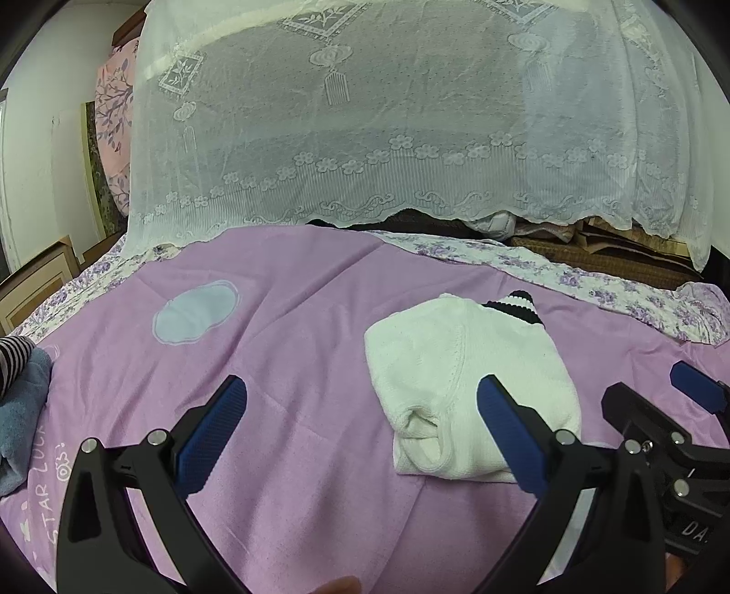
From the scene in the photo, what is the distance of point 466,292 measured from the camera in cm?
39.7

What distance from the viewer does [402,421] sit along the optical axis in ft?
0.644

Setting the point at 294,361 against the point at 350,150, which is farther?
the point at 350,150

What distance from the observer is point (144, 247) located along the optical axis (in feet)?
2.127

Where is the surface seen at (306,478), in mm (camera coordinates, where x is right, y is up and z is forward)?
(-44, -143, 191)

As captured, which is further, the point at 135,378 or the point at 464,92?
the point at 464,92

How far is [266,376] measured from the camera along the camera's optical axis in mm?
271

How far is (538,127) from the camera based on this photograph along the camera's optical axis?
413 millimetres

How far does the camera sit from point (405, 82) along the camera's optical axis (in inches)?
18.31

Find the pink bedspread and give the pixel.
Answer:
(283, 329)

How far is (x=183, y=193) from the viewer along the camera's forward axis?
0.664m

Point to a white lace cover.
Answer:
(411, 114)

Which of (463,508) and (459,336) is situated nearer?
(463,508)

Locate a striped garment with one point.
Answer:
(12, 357)

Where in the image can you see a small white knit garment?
(456, 379)

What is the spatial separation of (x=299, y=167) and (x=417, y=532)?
2.304 feet

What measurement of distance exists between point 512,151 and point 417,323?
1.504 ft

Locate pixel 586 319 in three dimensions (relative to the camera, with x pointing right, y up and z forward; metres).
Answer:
(0.338, -0.028, 0.320)

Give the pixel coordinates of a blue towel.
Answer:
(21, 407)

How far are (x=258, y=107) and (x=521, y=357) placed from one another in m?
0.735

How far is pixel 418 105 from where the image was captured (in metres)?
0.486

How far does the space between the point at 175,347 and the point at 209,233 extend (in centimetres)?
46.9
